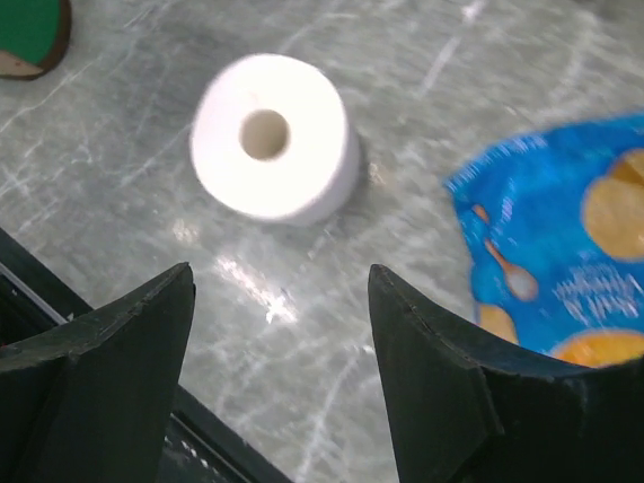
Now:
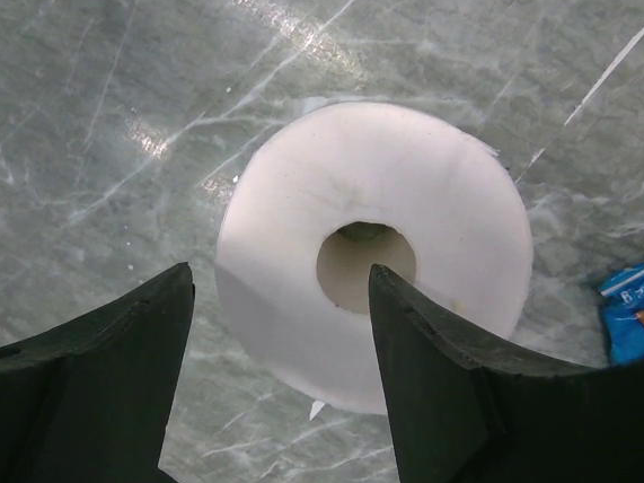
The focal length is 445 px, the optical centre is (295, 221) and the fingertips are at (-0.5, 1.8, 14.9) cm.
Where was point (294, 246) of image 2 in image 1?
[227, 126]
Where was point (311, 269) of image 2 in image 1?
[236, 137]
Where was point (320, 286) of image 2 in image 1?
[241, 146]
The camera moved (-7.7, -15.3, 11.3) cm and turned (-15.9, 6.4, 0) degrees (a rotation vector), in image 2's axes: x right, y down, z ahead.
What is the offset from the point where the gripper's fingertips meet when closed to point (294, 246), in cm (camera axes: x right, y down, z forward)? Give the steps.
In image 1: (227, 126)
Lens distortion: small
Corrected for the turn = (227, 126) rotated by (15.9, -6.4, 0) degrees = (164, -20)
Shift in y = -20 − 246 = -266 px
Pixels from centre = -20 − 221 = -241 px
Depth = (focal length × move down − pixels from centre × move ahead) / shift = (445 × (-15.3) − (-241) × 11.3) / (-266) = (-6808.5 − (-2723.3)) / (-266) = -4085.2 / (-266) = 15.4 cm
Right of the camera = (x − centre x) × depth / focal length = (294 − 295) × 15.4 / 445 = 0.0 cm
Down from the camera = (y − centre y) × depth / focal length = (246 − 221) × 15.4 / 445 = 0.9 cm
Offset = (right, down, depth) − fingertips = (0.0, 0.9, 15.4) − (-0.5, 1.8, 14.9) = (0.5, -0.9, 0.5) cm
Would the fingertips close on that exact spot? maybe
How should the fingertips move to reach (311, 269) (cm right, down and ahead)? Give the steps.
In image 1: (236, 137)
Lens distortion: small
Corrected for the turn = (236, 137) rotated by (15.9, -6.4, 0) degrees = (175, -6)
Shift in y = -6 − 269 = -275 px
Pixels from centre = -6 − 221 = -227 px
Depth = (focal length × move down − pixels from centre × move ahead) / shift = (445 × (-15.3) − (-227) × 11.3) / (-275) = (-6808.5 − (-2565.1)) / (-275) = -4243.4 / (-275) = 15.4 cm
Right of the camera = (x − centre x) × depth / focal length = (311 − 295) × 15.4 / 445 = 0.6 cm
Down from the camera = (y − centre y) × depth / focal length = (269 − 221) × 15.4 / 445 = 1.7 cm
Offset = (right, down, depth) − fingertips = (0.6, 1.7, 15.4) − (-0.5, 1.8, 14.9) = (1.1, -0.1, 0.5) cm
Would the fingertips close on that exact spot? yes
